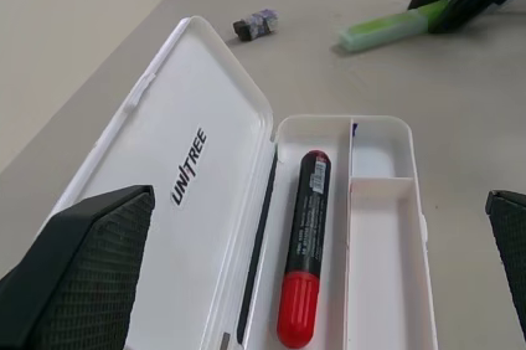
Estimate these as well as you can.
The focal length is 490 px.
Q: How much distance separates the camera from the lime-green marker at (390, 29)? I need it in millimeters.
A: 422
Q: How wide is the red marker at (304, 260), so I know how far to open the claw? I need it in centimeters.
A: 1.6
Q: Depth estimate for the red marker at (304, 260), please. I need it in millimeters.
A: 238
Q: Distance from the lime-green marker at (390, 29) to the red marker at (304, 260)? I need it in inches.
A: 10.3
